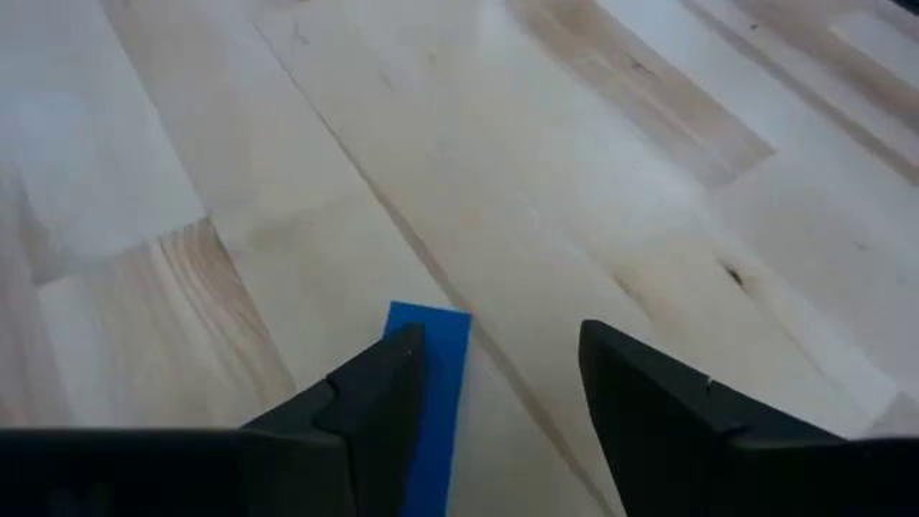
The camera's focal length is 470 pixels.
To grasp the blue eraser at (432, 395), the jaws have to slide left.
